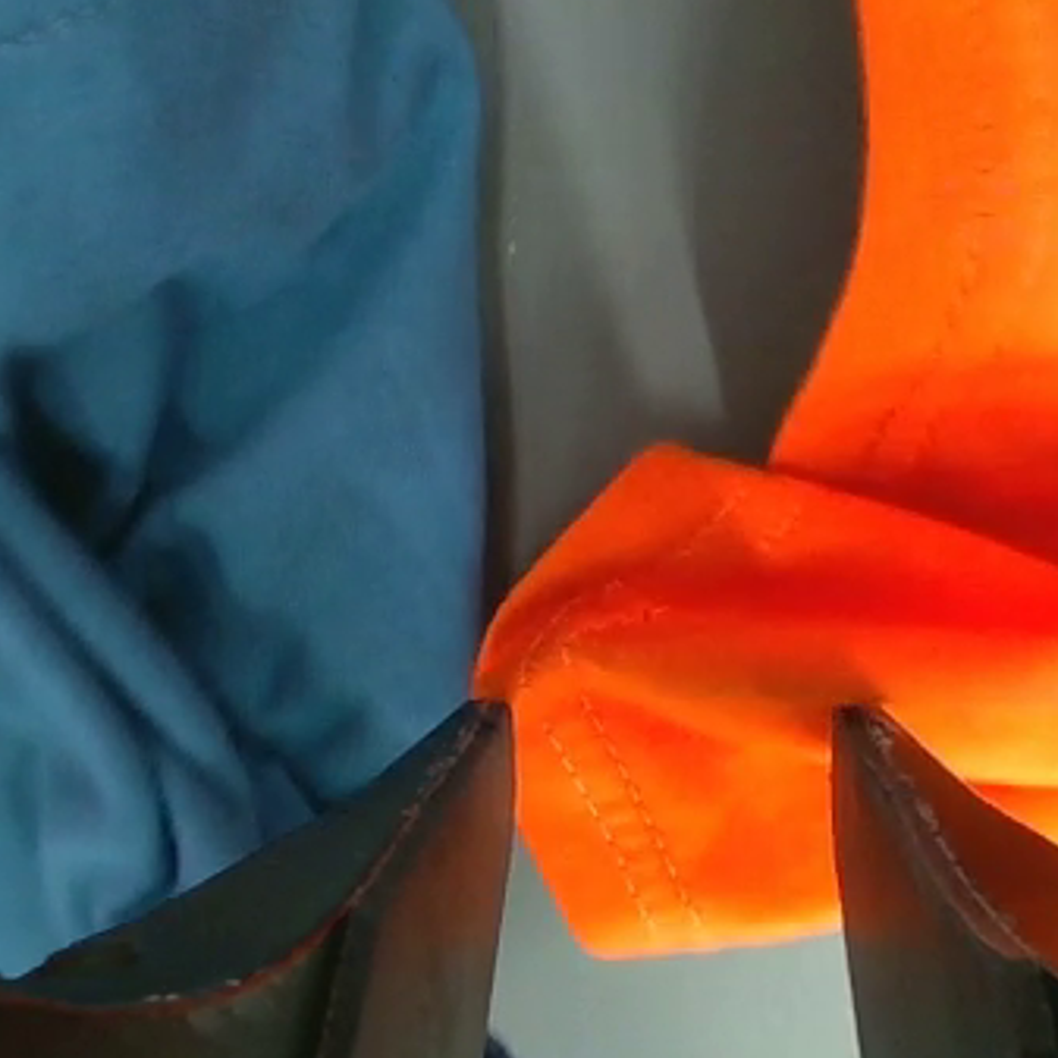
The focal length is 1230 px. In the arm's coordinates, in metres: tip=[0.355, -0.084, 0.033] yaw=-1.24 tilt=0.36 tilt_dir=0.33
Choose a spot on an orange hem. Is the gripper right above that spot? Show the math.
Orange hem: pixel (645, 761)
Spot straight below the gripper: (667, 731)
Offset right in the picture ≈ -0.004 m
Offset up in the picture ≈ -0.005 m
Picture right, in the arm's axes = (cos(yaw), sin(yaw)) = (cos(-1.24), sin(-1.24)) = (0.325, -0.946)
Picture up, in the arm's axes = (-sin(yaw), cos(yaw)) = (0.946, 0.325)
Move = offset right · picture right + offset up · picture up = -0.004 · (0.325, -0.946) + (-0.005) · (0.946, 0.325) = (-0.006, 0.002) m
New position = tip + move = (0.355, -0.084) + (-0.006, 0.002) = (0.349, -0.082) m
Distance to move = √((-0.006)² + 0.002²) = 0.006 m
Lined up (within 0.02 m)? 0.006 < 0.02, so yes
